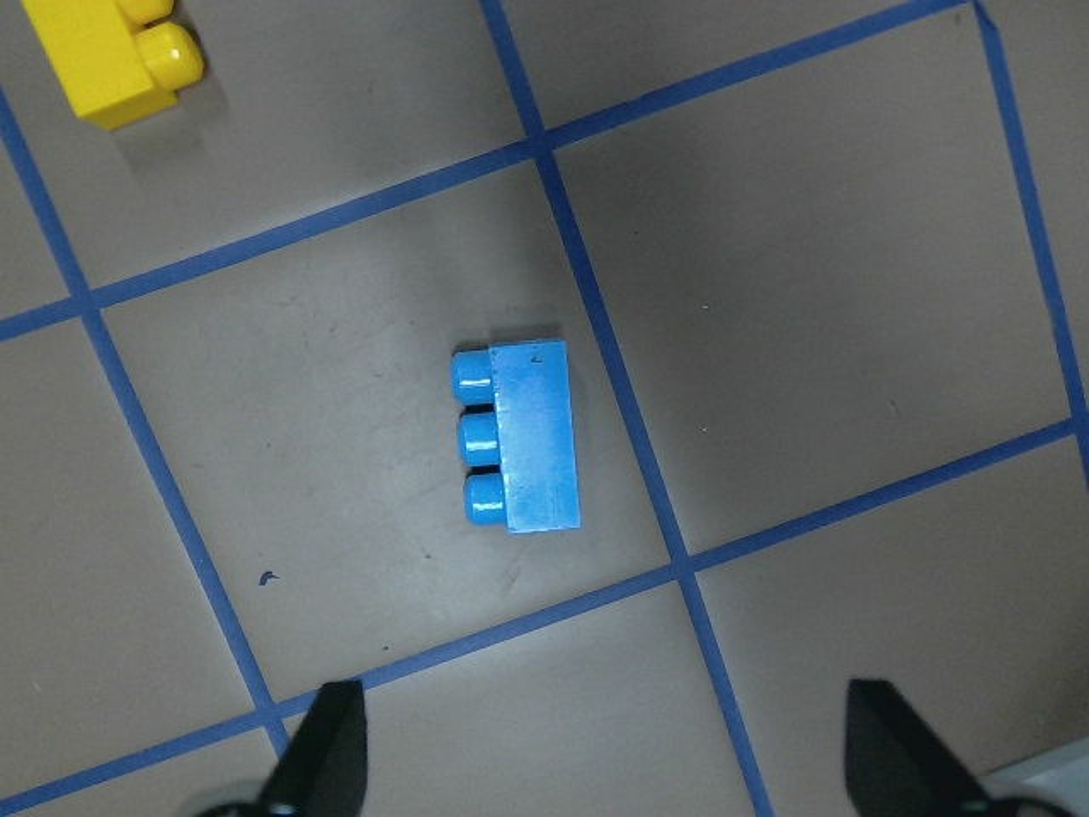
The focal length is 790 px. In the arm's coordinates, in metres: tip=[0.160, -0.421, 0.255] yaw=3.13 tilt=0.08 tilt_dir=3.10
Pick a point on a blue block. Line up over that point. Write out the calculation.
Blue block: at (523, 438)
Spot straight below the gripper: (539, 474)
Gap right in the picture ≈ -0.008 m
Gap up in the picture ≈ 0.019 m
Picture right, in the arm's axes = (cos(yaw), sin(yaw)) = (cos(3.13), sin(3.13)) = (-1.000, 0.012)
Picture up, in the arm's axes = (-sin(yaw), cos(yaw)) = (-0.012, -1.000)
Move = gap right × picture right + gap up × picture up = -0.008 × (-1.000, 0.012) + 0.019 × (-0.012, -1.000) = (0.008, -0.019) m
New position = tip + move = (0.160, -0.421) + (0.008, -0.019) = (0.168, -0.440) m
Distance to move = √(0.008² + (-0.019)²) = 0.021 m
Lined up before moving (within 0.02 m)? 0.021 ≥ 0.02, so no
